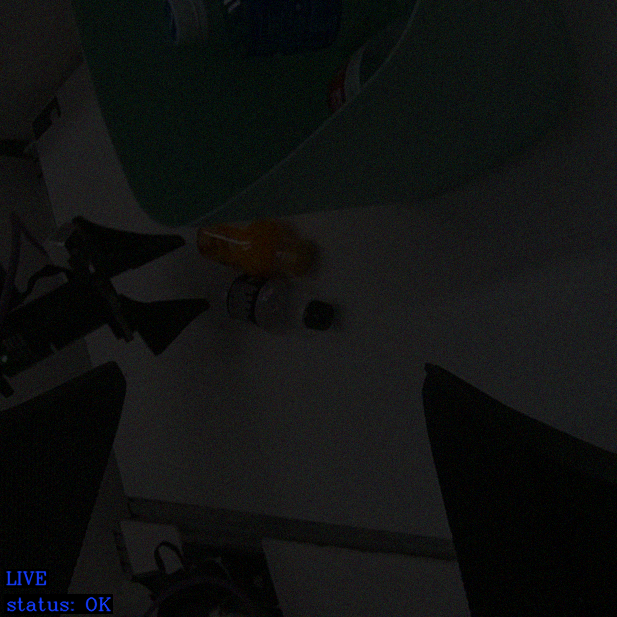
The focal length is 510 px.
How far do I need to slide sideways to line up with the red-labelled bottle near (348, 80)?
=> 4.2 cm right.
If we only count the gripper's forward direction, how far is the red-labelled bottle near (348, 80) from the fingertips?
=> 26.7 cm.
